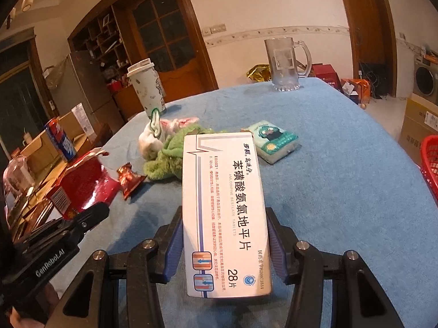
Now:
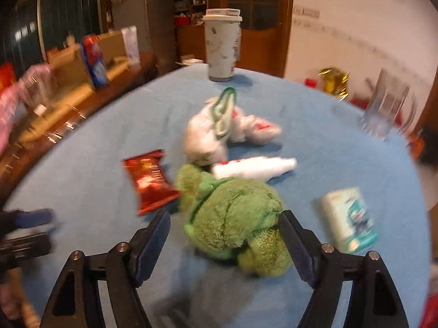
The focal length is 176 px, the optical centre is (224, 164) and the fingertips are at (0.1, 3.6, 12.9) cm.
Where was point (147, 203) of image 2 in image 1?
[127, 190]
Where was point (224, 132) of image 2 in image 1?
[159, 133]
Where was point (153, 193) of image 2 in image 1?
[129, 182]
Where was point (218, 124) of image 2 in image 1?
[154, 130]
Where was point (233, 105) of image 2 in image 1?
[159, 117]
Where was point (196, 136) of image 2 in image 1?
[143, 141]
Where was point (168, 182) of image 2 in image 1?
[136, 173]
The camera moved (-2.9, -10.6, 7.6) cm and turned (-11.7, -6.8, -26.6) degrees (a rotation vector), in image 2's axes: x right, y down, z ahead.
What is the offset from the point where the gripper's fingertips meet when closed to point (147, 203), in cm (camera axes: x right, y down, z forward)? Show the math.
In image 1: (127, 190)
Lens distortion: too large to triangulate
Estimated depth ≈ 15.3 cm
Right of the camera ≈ -7.3 cm
Down from the camera ≈ 3.7 cm
Offset = (right, down, depth) - fingertips = (-7.3, 3.7, 15.3) - (0.1, 3.6, 12.9) = (-7.4, 0.1, 2.4) cm
Between the fingers? no
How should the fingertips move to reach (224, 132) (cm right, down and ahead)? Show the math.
In image 1: (159, 133)
Lens distortion: too large to triangulate
Estimated depth ≈ 17.5 cm
Right of the camera = (x - centre x) × depth / focal length = (224 - 224) × 17.5 / 176 = 0.0 cm
Down from the camera = (y - centre y) × depth / focal length = (132 - 164) × 17.5 / 176 = -3.2 cm
Offset = (right, down, depth) - fingertips = (0.0, -3.2, 17.5) - (0.1, 3.6, 12.9) = (-0.1, -6.8, 4.6) cm
Between the fingers? no
